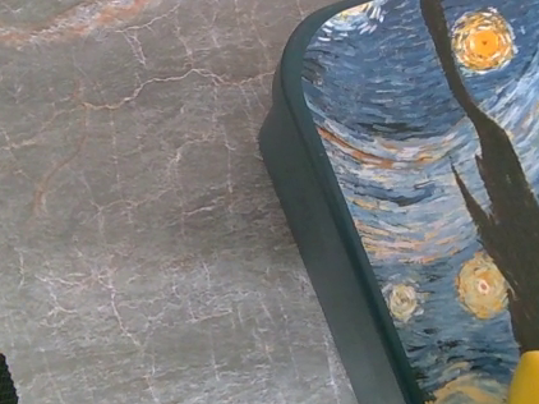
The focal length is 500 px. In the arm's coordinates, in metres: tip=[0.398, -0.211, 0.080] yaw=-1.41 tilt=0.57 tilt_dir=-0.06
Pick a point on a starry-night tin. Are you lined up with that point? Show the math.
Starry-night tin: pixel (466, 131)
Going straight down, the gripper lands at: (234, 320)
Error right in the picture ≈ 0.040 m
Error up in the picture ≈ 0.046 m
Picture right, in the arm's axes = (cos(yaw), sin(yaw)) = (cos(-1.41), sin(-1.41)) = (0.160, -0.987)
Picture up, in the arm's axes = (-sin(yaw), cos(yaw)) = (0.987, 0.160)
Move = error right * picture right + error up * picture up = 0.040 * (0.160, -0.987) + 0.046 * (0.987, 0.160) = (0.052, -0.032) m
Goal = tip + move = (0.398, -0.211) + (0.052, -0.032) = (0.450, -0.243) m
Length of the move = sqrt(0.052^2 + (-0.032)^2) = 0.061 m
Lined up (within 0.02 m)? 0.061 >= 0.02, so no
